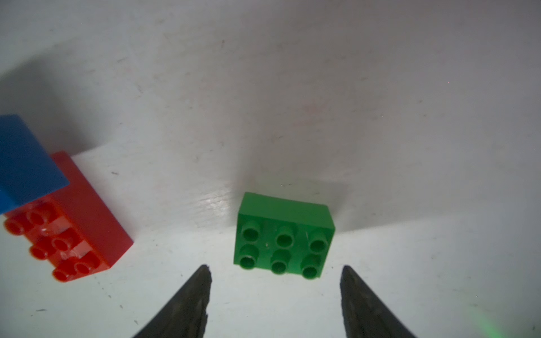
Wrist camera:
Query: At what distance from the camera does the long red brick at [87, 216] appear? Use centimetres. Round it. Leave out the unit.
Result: 10
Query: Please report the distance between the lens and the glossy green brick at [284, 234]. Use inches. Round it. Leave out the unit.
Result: 4
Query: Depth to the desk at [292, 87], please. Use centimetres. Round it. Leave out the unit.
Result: 9
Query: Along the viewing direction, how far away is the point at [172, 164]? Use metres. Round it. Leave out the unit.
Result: 0.10
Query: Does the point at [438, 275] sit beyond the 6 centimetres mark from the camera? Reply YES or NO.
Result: YES
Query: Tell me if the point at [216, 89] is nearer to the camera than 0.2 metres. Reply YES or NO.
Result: YES
